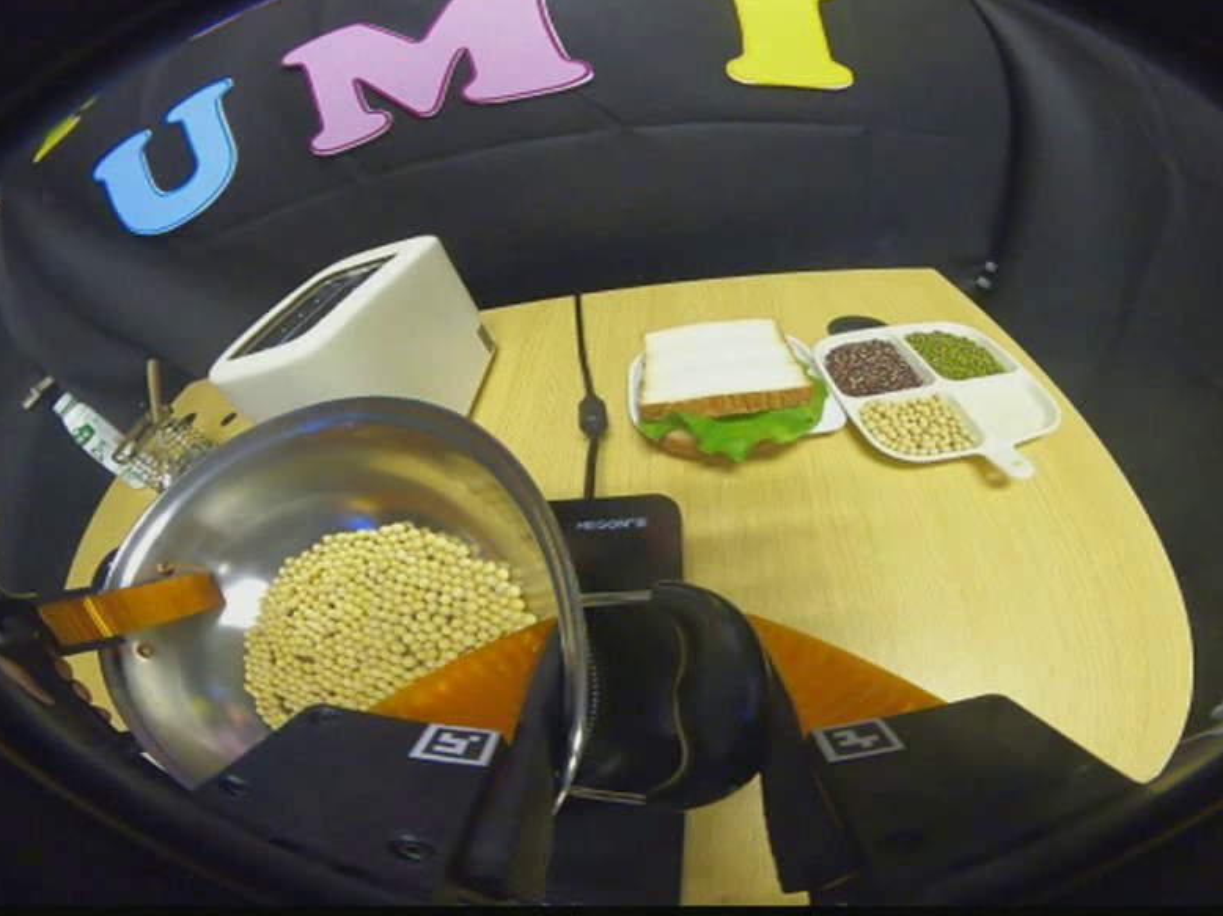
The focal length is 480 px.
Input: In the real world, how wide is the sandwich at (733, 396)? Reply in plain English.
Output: From the image, the width of the sandwich at (733, 396) is estimated at 10.6cm.
